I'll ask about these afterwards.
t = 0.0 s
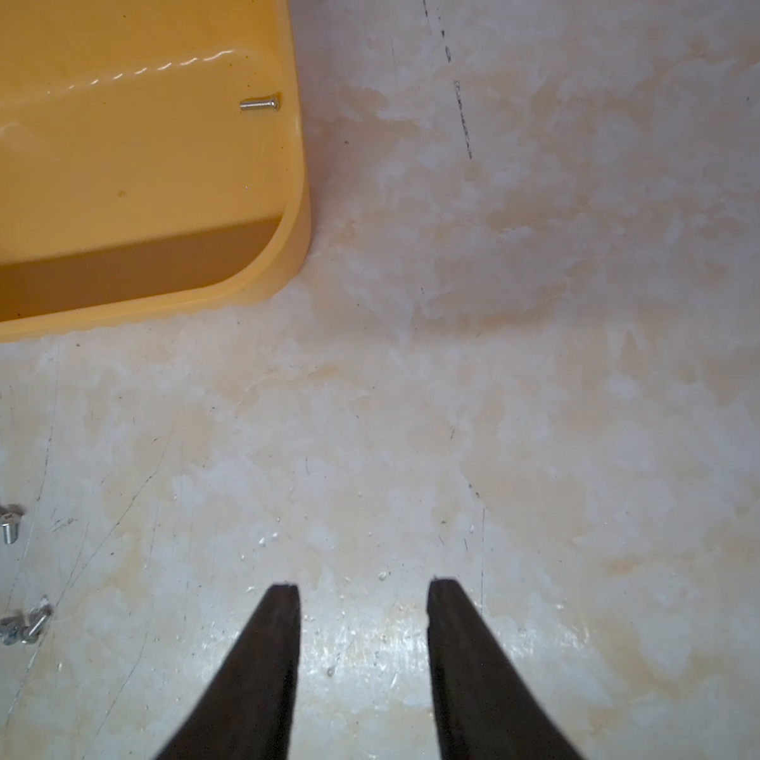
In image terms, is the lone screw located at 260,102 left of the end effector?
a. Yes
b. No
a
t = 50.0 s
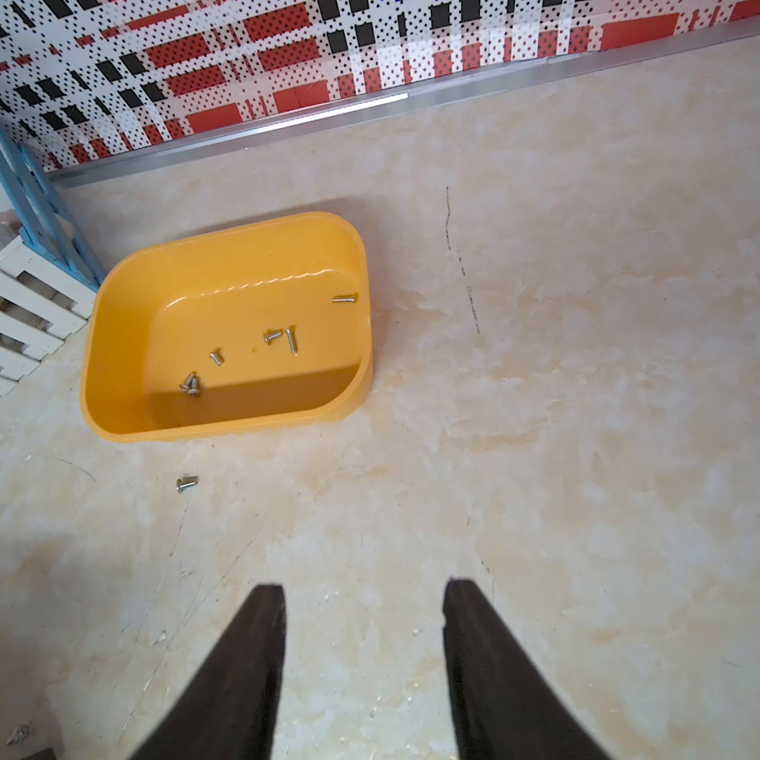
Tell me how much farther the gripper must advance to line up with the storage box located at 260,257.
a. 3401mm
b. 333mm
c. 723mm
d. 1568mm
b
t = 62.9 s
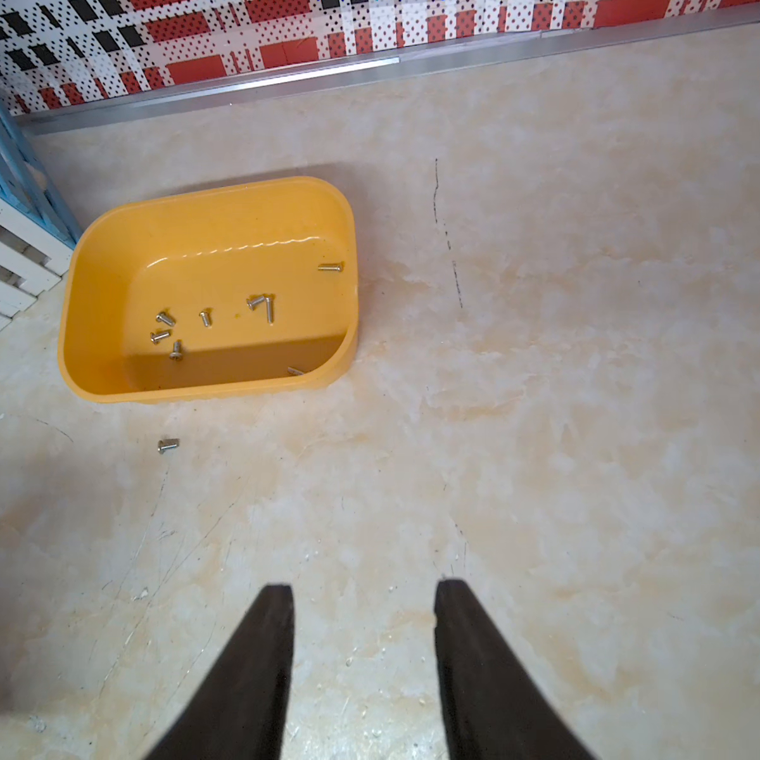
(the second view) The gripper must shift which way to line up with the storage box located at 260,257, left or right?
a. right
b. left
b
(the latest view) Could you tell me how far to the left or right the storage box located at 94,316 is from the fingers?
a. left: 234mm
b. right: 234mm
a
